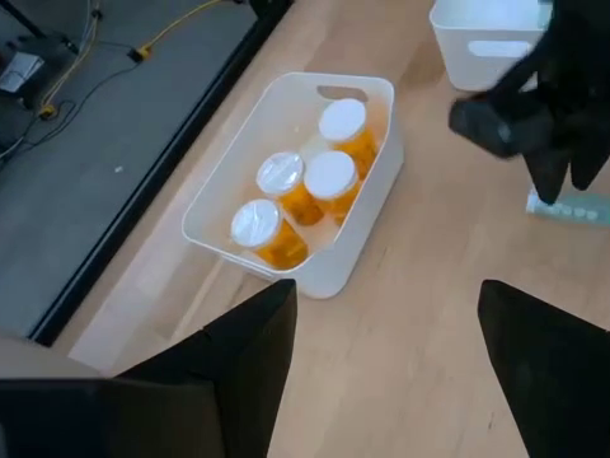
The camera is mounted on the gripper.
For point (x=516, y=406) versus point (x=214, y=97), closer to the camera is point (x=516, y=406).
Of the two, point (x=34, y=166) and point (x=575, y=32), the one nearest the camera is point (x=575, y=32).
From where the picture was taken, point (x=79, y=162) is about 237.3 centimeters away.
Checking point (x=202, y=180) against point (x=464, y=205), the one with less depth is point (x=464, y=205).
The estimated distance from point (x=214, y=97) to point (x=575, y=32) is 46.5 centimeters.
